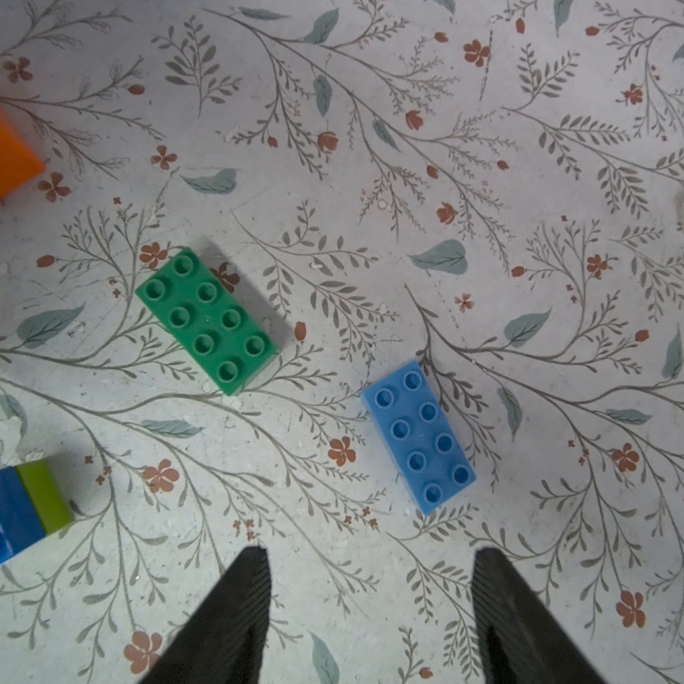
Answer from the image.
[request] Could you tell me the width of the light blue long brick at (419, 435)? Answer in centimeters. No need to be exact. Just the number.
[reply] 3
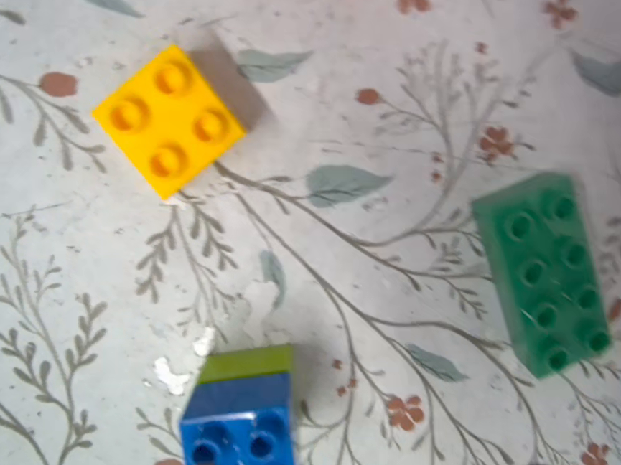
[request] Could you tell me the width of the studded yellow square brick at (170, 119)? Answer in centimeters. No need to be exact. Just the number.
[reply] 3
